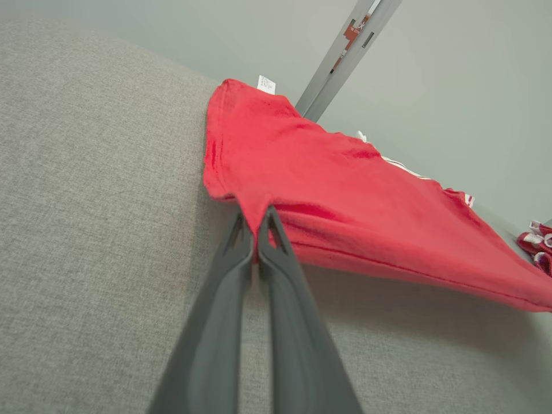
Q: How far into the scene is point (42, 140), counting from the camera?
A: Roughly 17.2 cm.
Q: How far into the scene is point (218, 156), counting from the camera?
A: Roughly 21.2 cm.
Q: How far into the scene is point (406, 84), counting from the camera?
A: Roughly 70.2 cm.
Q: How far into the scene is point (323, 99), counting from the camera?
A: Roughly 71.7 cm.
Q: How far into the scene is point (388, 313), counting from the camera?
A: Roughly 22.9 cm.
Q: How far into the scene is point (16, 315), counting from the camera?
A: Roughly 11.3 cm.
